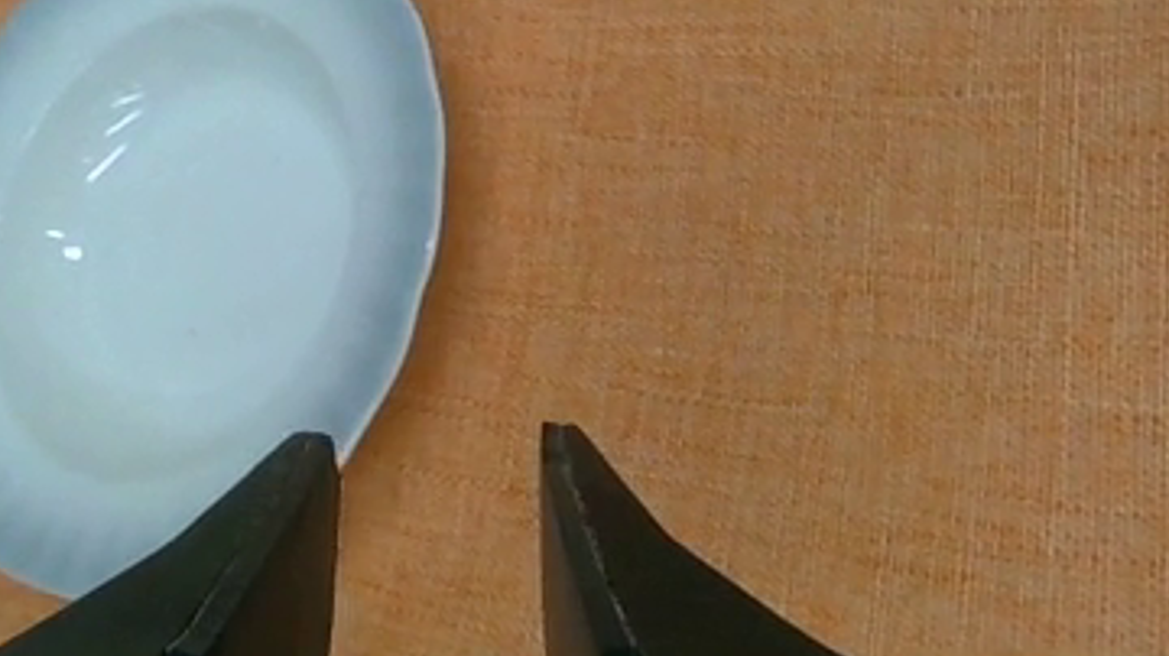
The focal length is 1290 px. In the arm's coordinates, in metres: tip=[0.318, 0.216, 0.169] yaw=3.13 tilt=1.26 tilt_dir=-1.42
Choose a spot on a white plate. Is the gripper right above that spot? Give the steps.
White plate: at (173, 235)
Spot straight below the gripper: (769, 580)
Gap right in the picture ~ -0.152 m
Gap up in the picture ~ 0.101 m
Picture right, in the arm's axes = (cos(yaw), sin(yaw)) = (cos(3.13), sin(3.13)) = (-1.000, 0.012)
Picture up, in the arm's axes = (-sin(yaw), cos(yaw)) = (-0.012, -1.000)
Move = gap right * picture right + gap up * picture up = -0.152 * (-1.000, 0.012) + 0.101 * (-0.012, -1.000) = (0.151, -0.103) m
Goal = tip + move = (0.318, 0.216) + (0.151, -0.103) = (0.469, 0.113) m
Length of the move = sqrt(0.151**2 + (-0.103)**2) = 0.183 m
Lined up (within 0.02 m)? 0.183 >= 0.02, so no
